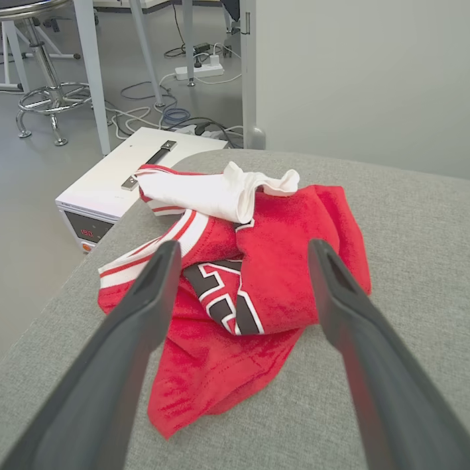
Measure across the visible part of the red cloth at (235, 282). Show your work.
Real size ≈ 11.8 cm
Opposite edges: (203, 215), (278, 371)
Apparent size = sqrt((278 - 203)^2 + (371 - 215)^2) = 173 px
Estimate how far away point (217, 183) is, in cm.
24.5
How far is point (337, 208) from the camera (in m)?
0.237
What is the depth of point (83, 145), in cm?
120.2
